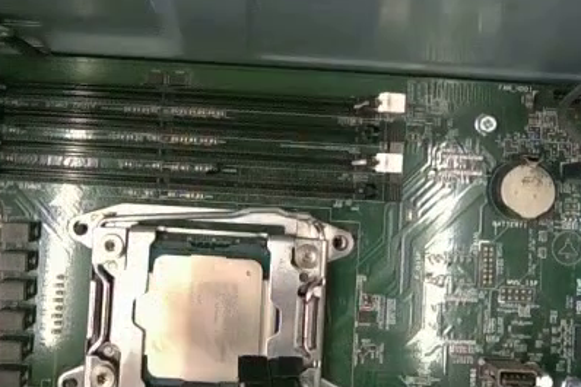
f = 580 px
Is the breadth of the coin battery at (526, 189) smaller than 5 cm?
Yes.
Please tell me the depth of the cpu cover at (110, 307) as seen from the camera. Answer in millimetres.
The depth is 203 mm.
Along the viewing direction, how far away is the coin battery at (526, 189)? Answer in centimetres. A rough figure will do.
The camera is 21 cm from the coin battery at (526, 189).
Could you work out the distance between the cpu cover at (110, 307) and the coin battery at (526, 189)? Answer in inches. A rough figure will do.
Straight line: 6 in.
